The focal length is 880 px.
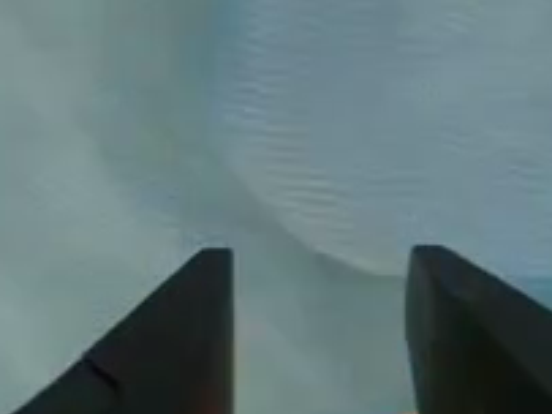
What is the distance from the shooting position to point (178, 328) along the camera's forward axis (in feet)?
0.265

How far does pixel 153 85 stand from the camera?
6.62 inches

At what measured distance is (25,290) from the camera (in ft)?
0.607

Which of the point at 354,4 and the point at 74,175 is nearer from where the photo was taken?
the point at 354,4

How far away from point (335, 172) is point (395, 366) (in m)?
0.038

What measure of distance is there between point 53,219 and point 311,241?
0.177 feet

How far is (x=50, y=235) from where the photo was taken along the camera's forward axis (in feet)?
0.594

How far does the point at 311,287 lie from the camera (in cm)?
17.0

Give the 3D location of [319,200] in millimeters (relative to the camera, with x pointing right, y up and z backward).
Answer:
(8, 2, -166)

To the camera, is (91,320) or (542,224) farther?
(91,320)

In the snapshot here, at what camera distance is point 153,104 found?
0.169 meters

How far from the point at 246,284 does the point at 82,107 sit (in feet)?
0.156

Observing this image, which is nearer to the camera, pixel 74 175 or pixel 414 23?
pixel 414 23

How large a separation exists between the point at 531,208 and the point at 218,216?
58 mm

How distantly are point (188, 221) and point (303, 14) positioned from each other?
4.6 cm

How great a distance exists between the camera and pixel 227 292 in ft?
0.299

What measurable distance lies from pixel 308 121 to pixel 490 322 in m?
0.086

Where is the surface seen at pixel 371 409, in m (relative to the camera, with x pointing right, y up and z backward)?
(0.018, -0.039, -0.174)

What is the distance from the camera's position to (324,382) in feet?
0.572

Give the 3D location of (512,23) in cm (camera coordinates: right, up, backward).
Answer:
(4.0, 3.2, -15.1)

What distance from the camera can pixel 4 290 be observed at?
0.186m
